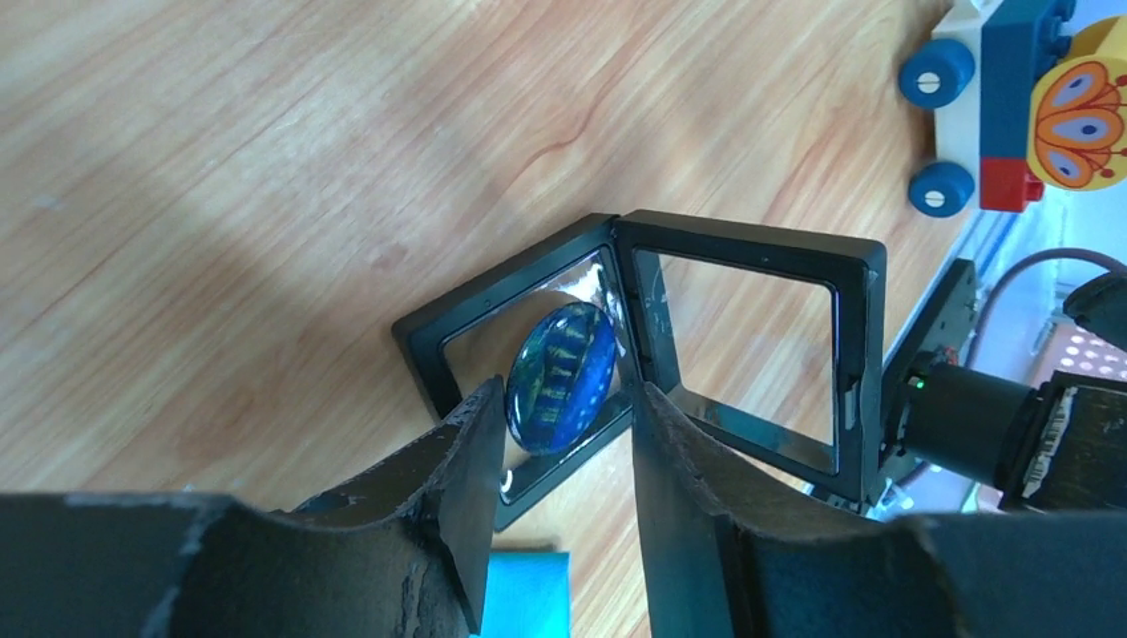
What distance is the small open black frame box at column 744, row 239 from the camera at in centimetres? -> The small open black frame box at column 744, row 239 sits about 12.8 cm away.
Locate the brooch with one point. -> column 564, row 379
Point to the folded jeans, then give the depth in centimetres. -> I can't tell, because I don't see any folded jeans.
